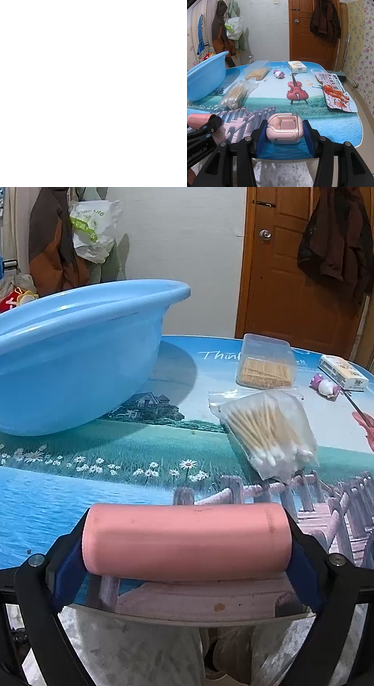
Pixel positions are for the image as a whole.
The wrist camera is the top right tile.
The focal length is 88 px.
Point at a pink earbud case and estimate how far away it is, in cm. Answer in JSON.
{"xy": [284, 131], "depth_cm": 9.5}
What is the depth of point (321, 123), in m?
0.129
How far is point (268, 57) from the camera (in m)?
1.500
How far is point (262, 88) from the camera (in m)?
0.207
